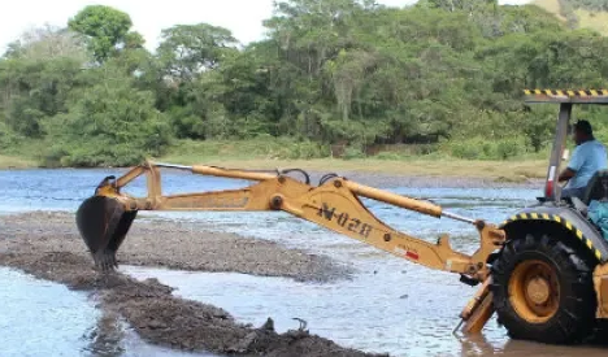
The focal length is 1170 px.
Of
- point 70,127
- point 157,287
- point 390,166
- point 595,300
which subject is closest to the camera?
point 595,300

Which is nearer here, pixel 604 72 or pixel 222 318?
pixel 222 318

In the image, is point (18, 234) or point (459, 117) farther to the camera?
point (459, 117)

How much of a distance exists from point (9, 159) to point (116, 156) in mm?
5928

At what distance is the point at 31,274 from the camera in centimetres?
1617

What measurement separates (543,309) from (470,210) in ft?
62.3

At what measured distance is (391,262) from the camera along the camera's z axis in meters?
17.7

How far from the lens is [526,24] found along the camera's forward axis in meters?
77.8

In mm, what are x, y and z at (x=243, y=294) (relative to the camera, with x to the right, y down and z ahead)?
(-729, 1399, 14202)

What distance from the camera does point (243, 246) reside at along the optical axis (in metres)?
19.5

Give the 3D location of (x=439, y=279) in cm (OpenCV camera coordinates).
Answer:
(184, 138, 1579)

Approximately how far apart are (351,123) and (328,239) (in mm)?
34530

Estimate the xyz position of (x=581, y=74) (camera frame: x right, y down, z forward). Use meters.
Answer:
(11.56, -4.36, 48.29)

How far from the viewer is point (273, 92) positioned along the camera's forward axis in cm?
6173

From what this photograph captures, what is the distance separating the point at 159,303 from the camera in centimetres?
1236

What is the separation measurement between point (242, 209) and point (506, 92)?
45.5 meters

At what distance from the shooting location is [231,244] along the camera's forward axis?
64.8ft

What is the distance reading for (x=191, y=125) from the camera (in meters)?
62.0

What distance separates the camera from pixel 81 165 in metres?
59.9

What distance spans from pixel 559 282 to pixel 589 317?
1.34 ft

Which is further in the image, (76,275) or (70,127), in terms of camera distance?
(70,127)

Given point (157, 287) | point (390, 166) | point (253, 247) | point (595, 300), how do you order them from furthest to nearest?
1. point (390, 166)
2. point (253, 247)
3. point (157, 287)
4. point (595, 300)

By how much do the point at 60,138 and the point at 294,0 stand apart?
1482 centimetres
